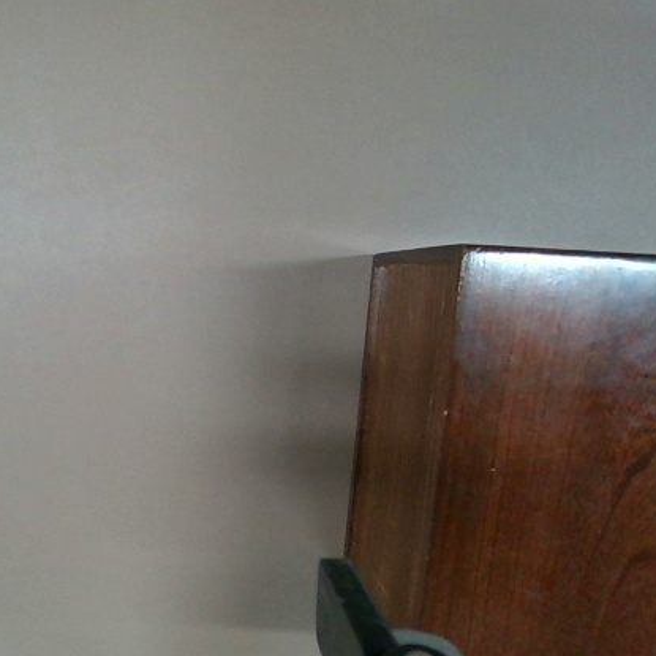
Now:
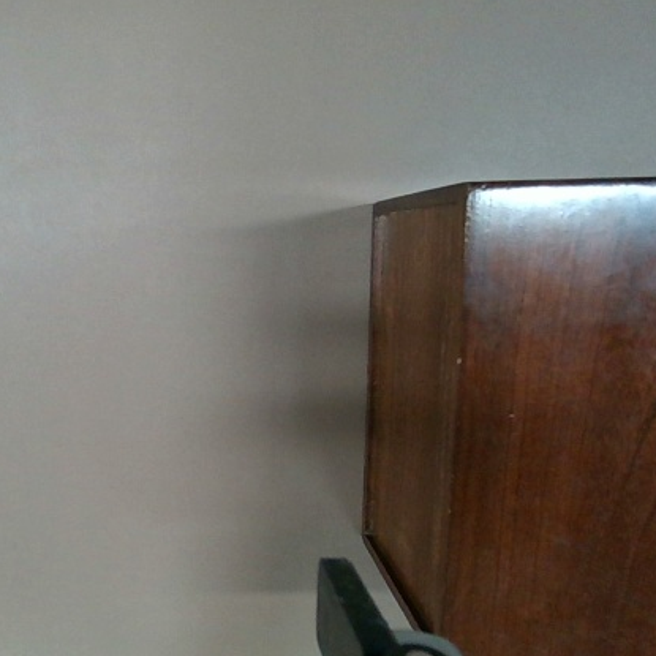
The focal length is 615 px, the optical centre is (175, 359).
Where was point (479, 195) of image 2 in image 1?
[474, 257]
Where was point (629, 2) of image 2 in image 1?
[624, 89]
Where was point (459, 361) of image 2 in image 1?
[445, 412]
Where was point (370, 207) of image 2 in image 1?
[370, 258]
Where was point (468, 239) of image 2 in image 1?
[461, 297]
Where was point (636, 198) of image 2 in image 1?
[619, 272]
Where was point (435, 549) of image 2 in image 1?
[411, 594]
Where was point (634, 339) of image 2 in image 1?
[613, 404]
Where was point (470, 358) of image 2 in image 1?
[456, 410]
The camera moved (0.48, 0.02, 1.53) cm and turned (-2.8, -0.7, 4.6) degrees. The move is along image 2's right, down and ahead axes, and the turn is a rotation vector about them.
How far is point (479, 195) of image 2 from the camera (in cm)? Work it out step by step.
Match in image 1: (474, 257)
Lens distortion: small
With the camera's turn undone = (474, 257) rotated by (2.8, 0.7, -4.6) degrees = (476, 201)
Shift in y = 201 - 195 = 6 px, too small to triangulate
Estimated depth ~ 37.7 cm
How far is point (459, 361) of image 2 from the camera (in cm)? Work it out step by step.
Match in image 1: (445, 412)
Lens distortion: small
With the camera's turn undone = (445, 412) rotated by (2.8, 0.7, -4.6) degrees = (456, 360)
Shift in x = 456 - 459 = -3 px, too small to triangulate
Estimated depth ~ 39.8 cm
